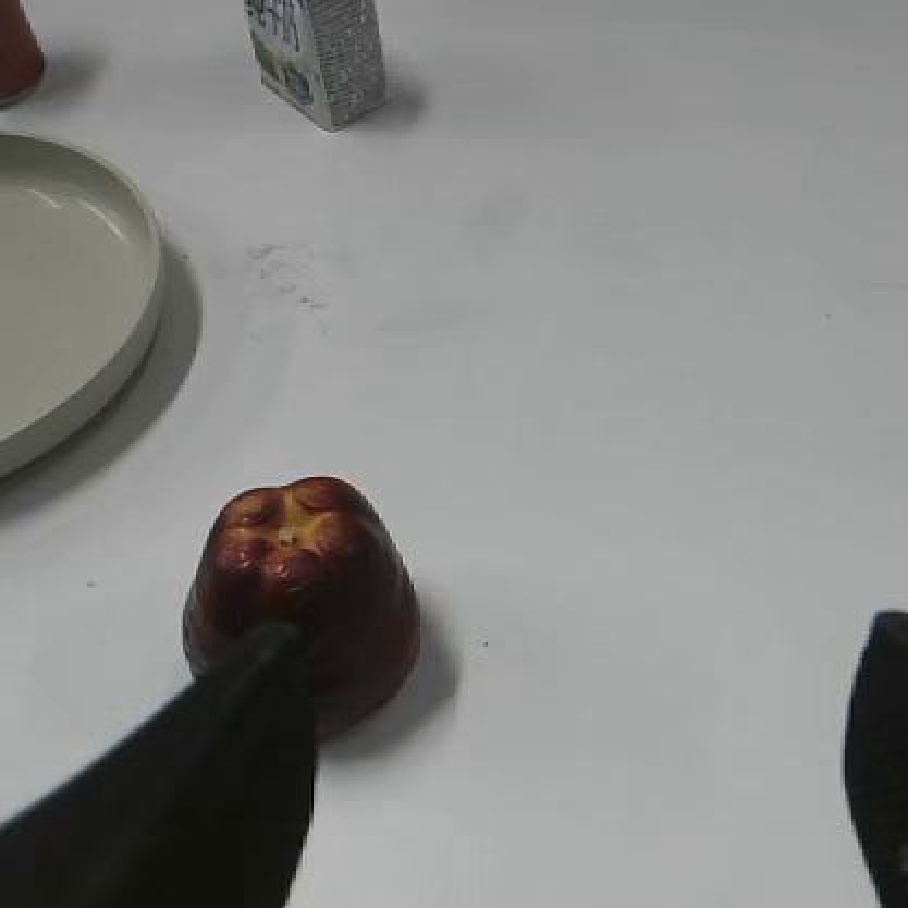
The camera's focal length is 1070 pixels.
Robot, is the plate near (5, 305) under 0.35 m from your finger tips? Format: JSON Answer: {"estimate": false}
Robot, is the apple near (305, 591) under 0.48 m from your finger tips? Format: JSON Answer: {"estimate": true}
